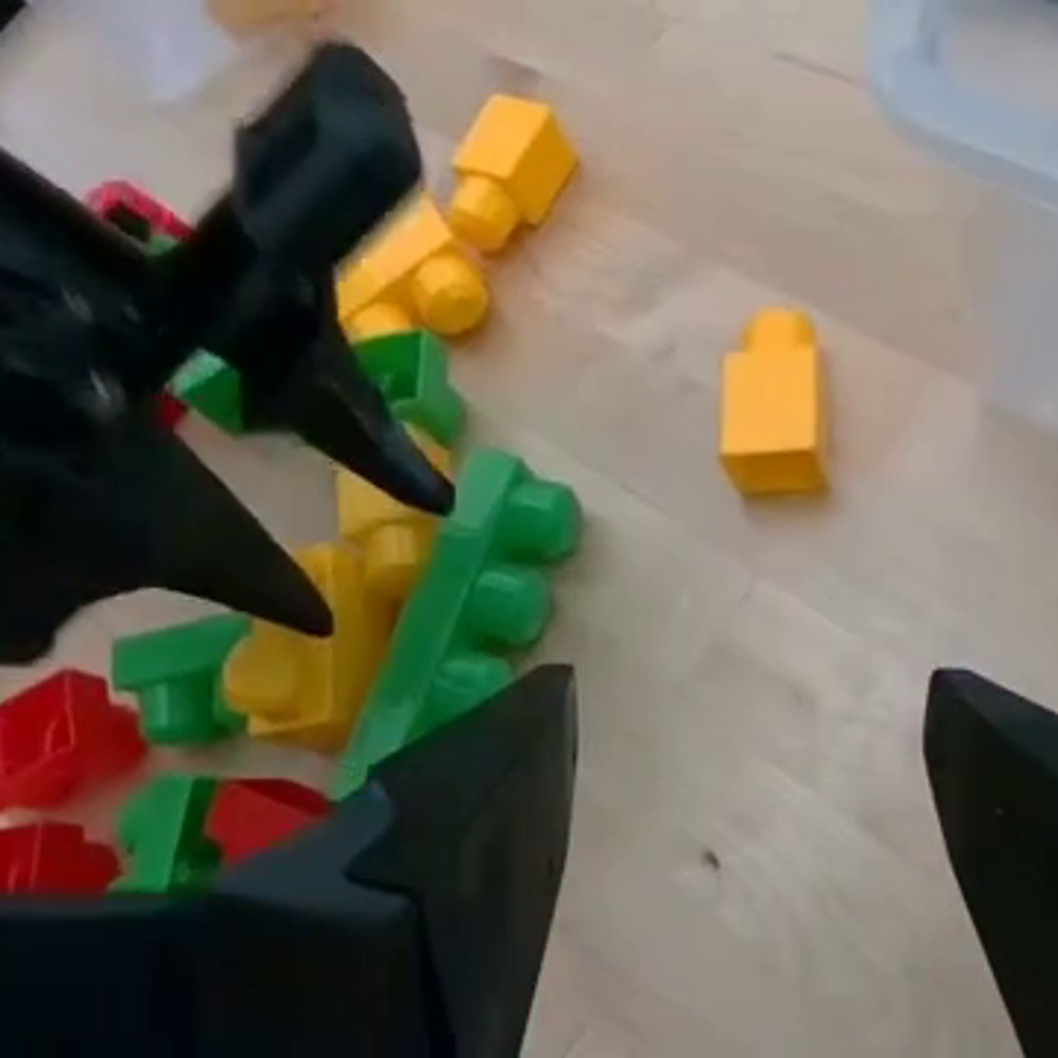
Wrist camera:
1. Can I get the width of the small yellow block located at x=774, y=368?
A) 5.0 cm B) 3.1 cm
B
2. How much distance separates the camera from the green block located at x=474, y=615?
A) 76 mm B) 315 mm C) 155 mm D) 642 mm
B
